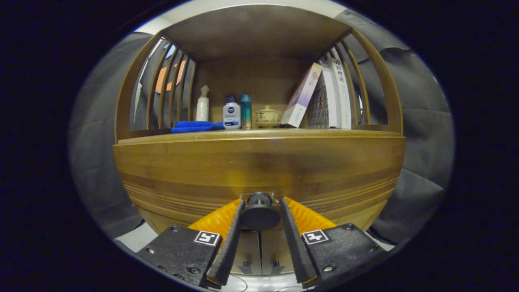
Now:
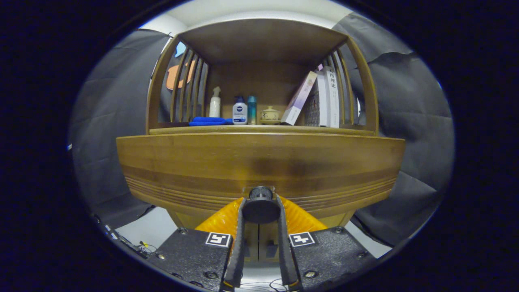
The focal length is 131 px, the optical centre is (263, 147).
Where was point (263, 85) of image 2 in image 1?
[258, 82]
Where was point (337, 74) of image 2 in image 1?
[344, 66]
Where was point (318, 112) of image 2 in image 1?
[326, 111]
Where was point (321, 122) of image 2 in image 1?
[330, 122]
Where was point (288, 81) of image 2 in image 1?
[287, 76]
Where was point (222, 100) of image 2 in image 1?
[211, 101]
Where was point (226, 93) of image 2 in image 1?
[216, 93]
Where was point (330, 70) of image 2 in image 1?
[336, 62]
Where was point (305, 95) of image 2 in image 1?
[311, 90]
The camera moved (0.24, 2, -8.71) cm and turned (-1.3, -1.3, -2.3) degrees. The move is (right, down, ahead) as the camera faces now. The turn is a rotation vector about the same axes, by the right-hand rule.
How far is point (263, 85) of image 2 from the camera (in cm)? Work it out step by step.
Match in image 1: (258, 82)
Lens distortion: too large to triangulate
Estimated depth ≈ 52.6 cm
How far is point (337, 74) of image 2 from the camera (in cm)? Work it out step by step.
Match in image 1: (344, 66)
Lens distortion: too large to triangulate
Estimated depth ≈ 33.4 cm
